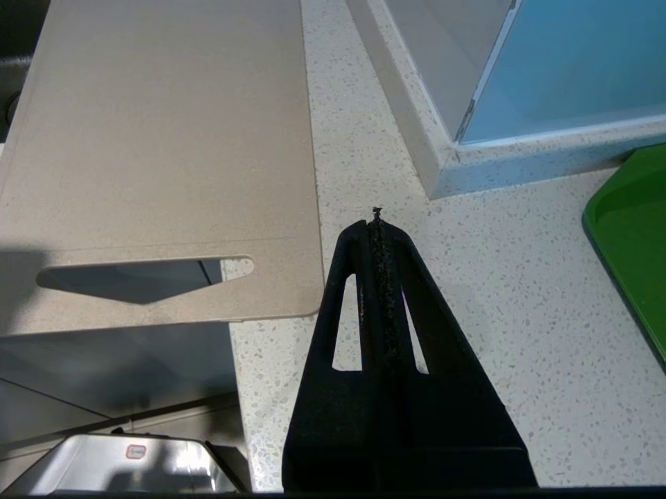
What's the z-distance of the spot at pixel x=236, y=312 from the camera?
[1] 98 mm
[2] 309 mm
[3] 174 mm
2
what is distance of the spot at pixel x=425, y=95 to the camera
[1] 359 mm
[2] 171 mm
1
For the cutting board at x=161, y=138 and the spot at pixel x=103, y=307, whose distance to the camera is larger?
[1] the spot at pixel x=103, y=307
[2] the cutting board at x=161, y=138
2
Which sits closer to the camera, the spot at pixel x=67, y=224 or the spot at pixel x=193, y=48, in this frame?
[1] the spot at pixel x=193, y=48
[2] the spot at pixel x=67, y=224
2
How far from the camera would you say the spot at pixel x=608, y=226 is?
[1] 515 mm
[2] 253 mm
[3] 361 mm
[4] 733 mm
3
